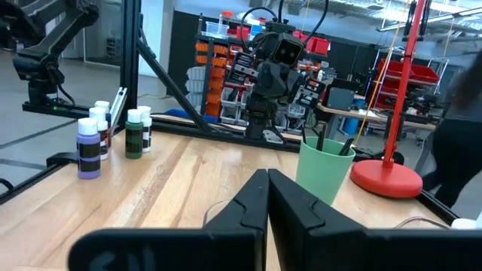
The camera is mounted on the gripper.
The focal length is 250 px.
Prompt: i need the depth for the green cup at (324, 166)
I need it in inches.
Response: 14.3

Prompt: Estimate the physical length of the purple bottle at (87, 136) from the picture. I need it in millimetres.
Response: 101

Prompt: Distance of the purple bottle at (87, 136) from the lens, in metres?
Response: 0.382

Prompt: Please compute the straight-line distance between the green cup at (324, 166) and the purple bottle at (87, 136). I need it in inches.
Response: 14.5

